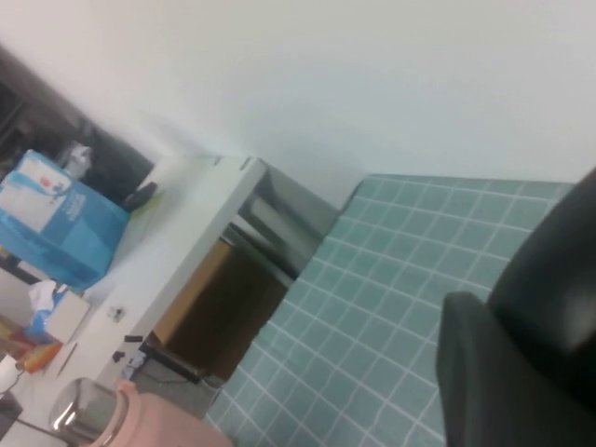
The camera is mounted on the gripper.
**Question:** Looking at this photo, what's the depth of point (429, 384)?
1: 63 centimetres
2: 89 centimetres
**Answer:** 1: 63 centimetres

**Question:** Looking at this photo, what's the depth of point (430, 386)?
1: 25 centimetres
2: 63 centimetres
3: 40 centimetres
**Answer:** 2: 63 centimetres

